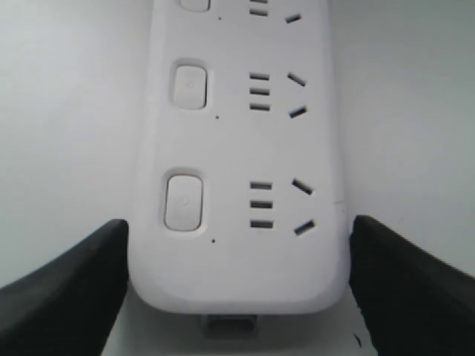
### Please estimate the fingertips' distance from the power strip near (245, 148).
3.7 cm away.

